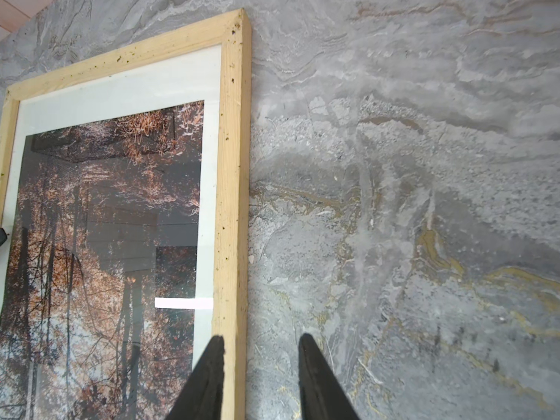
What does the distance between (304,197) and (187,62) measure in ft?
0.557

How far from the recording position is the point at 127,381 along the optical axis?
0.220 metres

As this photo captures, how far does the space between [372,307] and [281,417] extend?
0.097 meters

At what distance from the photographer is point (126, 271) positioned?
23.2cm

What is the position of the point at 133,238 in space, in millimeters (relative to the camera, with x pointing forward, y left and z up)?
(235, 142, -25)

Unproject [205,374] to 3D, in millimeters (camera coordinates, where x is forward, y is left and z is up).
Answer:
(73, 22, -44)

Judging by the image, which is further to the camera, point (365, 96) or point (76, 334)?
point (76, 334)

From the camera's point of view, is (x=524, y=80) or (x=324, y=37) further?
(x=324, y=37)

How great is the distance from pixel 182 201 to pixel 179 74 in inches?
4.66

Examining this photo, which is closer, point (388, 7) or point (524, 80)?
point (524, 80)

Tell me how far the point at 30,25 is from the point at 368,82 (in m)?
0.556

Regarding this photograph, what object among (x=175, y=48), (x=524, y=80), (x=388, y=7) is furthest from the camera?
(x=175, y=48)

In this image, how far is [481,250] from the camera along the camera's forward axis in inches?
6.02

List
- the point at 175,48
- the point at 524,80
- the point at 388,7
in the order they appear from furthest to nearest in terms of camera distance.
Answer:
the point at 175,48, the point at 388,7, the point at 524,80

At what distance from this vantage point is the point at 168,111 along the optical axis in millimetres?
238

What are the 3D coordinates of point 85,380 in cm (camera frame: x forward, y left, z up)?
(23.4, 18.7, -15.4)

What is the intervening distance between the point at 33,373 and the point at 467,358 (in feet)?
1.302

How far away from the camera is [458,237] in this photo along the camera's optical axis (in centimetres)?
15.7

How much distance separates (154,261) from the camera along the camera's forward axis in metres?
0.223

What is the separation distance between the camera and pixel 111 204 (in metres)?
0.249

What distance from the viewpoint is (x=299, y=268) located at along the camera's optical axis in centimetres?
18.7

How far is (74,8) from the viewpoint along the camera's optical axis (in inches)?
13.26

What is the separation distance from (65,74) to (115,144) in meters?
0.144
